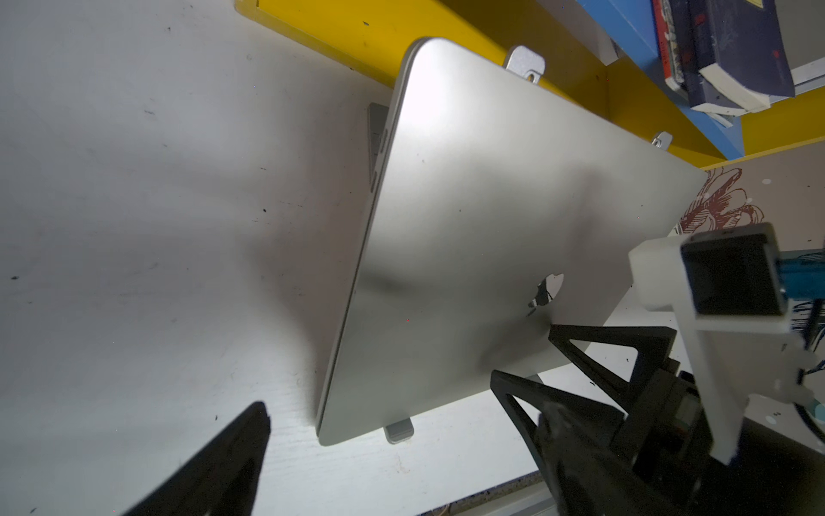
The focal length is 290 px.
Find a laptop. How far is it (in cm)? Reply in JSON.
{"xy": [520, 192], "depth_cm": 14.2}
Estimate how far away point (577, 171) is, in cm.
15.4
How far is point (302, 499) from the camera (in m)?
0.18
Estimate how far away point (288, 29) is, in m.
0.21
